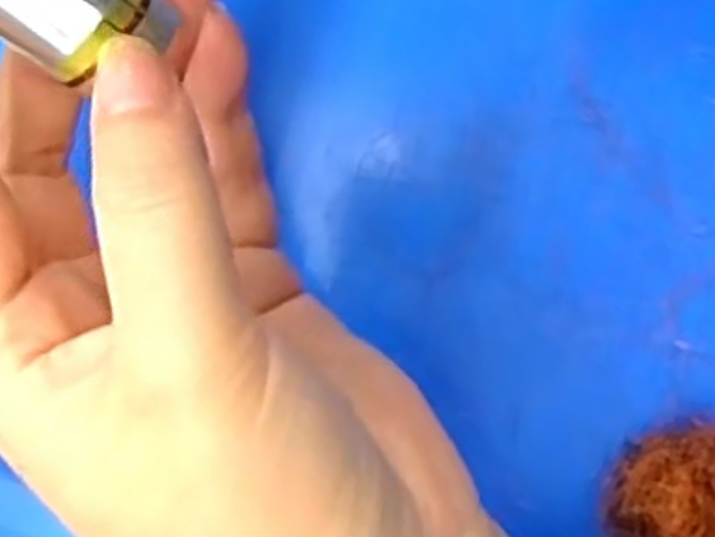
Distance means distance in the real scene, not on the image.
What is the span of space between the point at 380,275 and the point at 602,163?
64 mm

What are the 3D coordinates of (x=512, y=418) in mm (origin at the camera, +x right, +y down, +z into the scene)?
(39, 37, 273)

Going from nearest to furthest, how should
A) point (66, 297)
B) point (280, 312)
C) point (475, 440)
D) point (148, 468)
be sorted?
point (148, 468) → point (66, 297) → point (280, 312) → point (475, 440)

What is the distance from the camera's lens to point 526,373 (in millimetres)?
275

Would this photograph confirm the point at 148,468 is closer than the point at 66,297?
Yes

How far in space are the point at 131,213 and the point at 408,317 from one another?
11.9 centimetres

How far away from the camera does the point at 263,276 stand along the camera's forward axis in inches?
8.68

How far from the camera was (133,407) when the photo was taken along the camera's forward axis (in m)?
0.173

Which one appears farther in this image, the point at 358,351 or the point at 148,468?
the point at 358,351

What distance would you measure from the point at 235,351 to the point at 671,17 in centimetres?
17.0

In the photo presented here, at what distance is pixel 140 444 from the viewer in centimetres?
17.3

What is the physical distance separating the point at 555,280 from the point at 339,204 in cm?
5.8

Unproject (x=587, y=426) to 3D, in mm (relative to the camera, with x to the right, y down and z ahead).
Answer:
(57, 39, 271)

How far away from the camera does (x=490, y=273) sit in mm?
278

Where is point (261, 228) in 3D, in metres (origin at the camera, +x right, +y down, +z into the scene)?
(-0.019, -0.008, 0.221)

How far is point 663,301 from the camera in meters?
0.273

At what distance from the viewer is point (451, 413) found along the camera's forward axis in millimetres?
274

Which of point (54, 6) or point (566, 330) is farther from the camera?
point (566, 330)

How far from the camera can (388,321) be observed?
27.8 cm

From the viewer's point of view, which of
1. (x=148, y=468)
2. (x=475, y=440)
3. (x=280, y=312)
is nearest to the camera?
(x=148, y=468)

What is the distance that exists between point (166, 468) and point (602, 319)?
137mm

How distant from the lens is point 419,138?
27.8cm
